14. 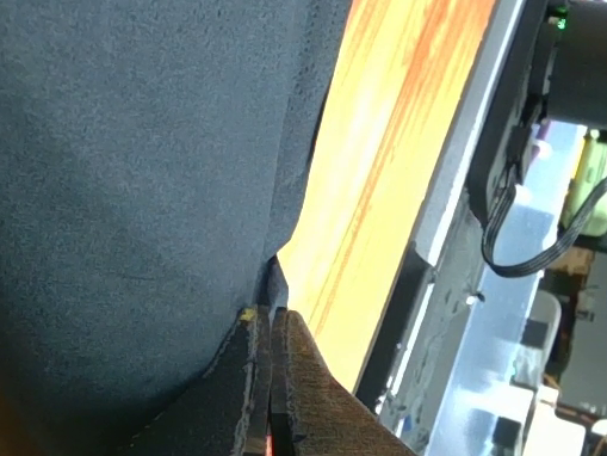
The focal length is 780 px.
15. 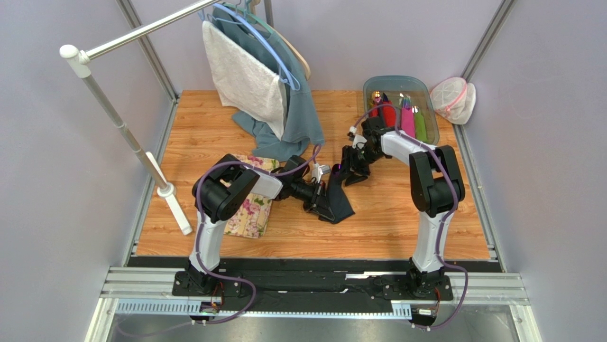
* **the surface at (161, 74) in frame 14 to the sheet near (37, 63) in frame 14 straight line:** 0.022 m
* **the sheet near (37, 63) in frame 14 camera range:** 0.072 m
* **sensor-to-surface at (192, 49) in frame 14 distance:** 0.098 m
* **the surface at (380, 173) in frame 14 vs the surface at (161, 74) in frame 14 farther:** the surface at (380, 173) in frame 14
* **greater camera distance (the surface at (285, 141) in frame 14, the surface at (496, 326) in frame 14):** the surface at (496, 326) in frame 14
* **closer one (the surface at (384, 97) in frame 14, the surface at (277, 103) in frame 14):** the surface at (277, 103) in frame 14
